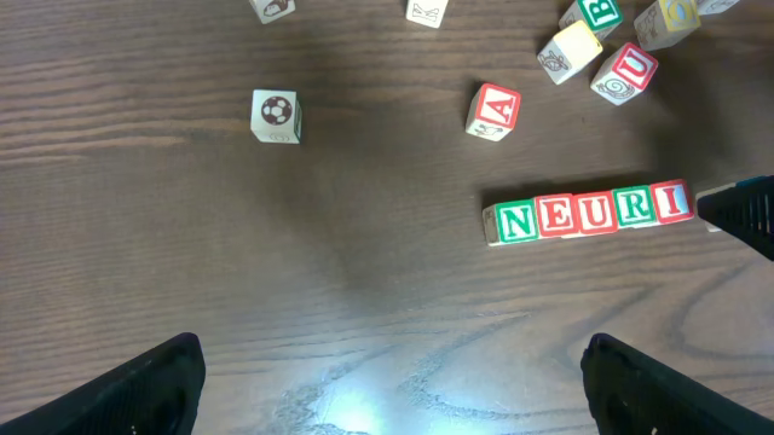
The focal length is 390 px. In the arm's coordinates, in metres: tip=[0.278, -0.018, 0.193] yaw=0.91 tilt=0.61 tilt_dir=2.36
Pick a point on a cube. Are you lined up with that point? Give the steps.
Cube: at (275, 121)
Going straight down, the gripper lands at: (365, 303)
Error right in the image ≈ -0.067 m
Error up in the image ≈ 0.127 m
Image right, in the arm's axes = (cos(yaw), sin(yaw)) = (cos(0.91), sin(0.91)) = (0.614, 0.790)
Image up, in the arm's axes = (-sin(yaw), cos(yaw)) = (-0.790, 0.614)
Move = error right × image right + error up × image up = -0.067 × (0.614, 0.790) + 0.127 × (-0.790, 0.614) = (-0.141, 0.025) m
New position = tip + move = (0.278, -0.018) + (-0.141, 0.025) = (0.137, 0.007) m
Length of the move = √((-0.141)² + 0.025²) = 0.143 m
Lined up (within 0.02 m)? 0.143 ≥ 0.02, so no
